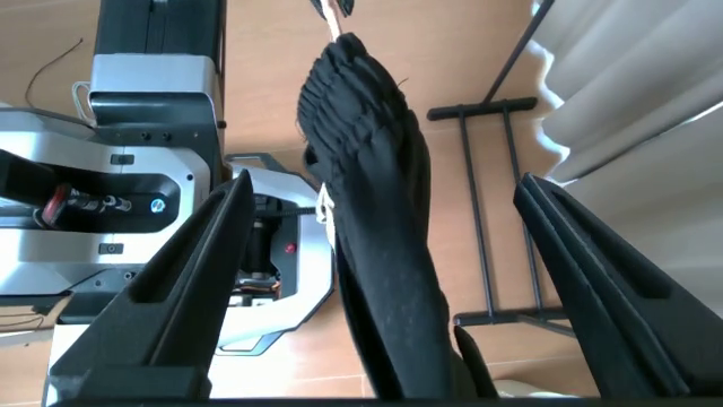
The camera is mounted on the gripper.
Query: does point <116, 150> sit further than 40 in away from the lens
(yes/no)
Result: no
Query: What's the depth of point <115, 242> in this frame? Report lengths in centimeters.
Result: roughly 41.3 cm
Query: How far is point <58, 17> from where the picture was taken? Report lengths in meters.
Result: roughly 1.666 m
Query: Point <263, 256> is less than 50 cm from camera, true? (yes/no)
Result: no
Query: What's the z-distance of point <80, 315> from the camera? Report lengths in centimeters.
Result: roughly 39.2 cm
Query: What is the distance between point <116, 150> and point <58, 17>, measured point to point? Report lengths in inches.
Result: roughly 72.6 in
